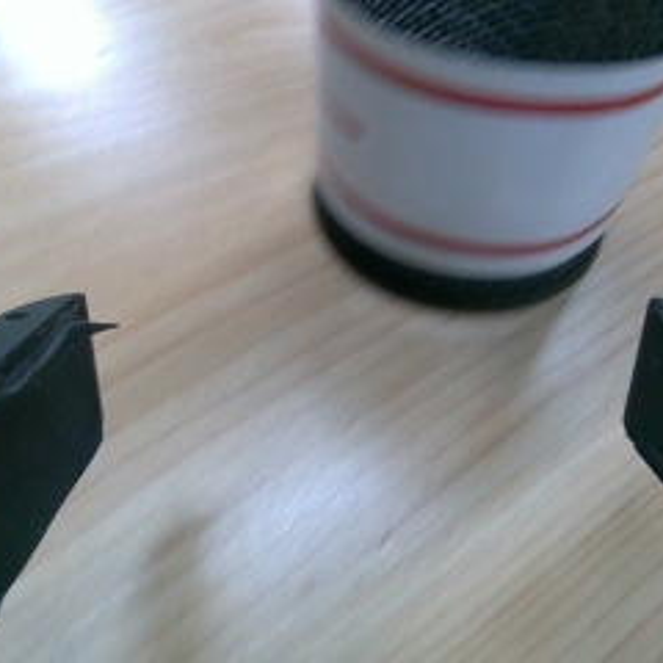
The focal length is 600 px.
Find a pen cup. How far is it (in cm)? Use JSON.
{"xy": [495, 100], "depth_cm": 10.6}
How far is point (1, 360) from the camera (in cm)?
7.2
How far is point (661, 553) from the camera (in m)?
0.119
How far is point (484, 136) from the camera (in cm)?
11.2
